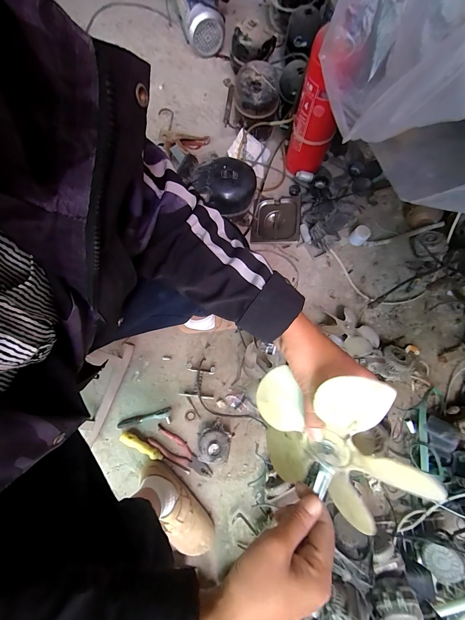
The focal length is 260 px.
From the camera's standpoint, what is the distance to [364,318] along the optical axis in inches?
31.57

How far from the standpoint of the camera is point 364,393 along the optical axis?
247 millimetres

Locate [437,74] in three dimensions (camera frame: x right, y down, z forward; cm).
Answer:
(24.8, -28.3, 31.8)

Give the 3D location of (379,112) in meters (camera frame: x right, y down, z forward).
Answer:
(0.223, -0.300, 0.399)

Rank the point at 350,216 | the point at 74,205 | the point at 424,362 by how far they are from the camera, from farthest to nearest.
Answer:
the point at 350,216 > the point at 424,362 > the point at 74,205

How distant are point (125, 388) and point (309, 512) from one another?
62.0cm

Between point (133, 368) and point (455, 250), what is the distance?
100.7 centimetres

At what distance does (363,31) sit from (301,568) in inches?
30.38

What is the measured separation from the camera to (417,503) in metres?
0.66

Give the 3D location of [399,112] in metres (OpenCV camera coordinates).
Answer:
(0.229, -0.271, 0.362)

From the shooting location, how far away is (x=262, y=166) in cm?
91.6

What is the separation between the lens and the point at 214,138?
927mm

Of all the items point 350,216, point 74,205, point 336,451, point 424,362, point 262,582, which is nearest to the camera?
point 74,205

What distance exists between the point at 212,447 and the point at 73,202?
0.65 m

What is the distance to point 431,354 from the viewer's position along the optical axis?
76.6 cm

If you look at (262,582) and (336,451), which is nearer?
(262,582)

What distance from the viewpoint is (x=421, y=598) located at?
565 millimetres

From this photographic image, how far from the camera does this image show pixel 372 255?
84.5 cm

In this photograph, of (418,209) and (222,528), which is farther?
(418,209)

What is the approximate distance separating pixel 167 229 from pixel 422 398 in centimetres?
83.3

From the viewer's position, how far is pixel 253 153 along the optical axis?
90.2cm

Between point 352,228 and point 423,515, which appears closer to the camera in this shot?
point 423,515

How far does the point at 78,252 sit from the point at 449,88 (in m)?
0.44
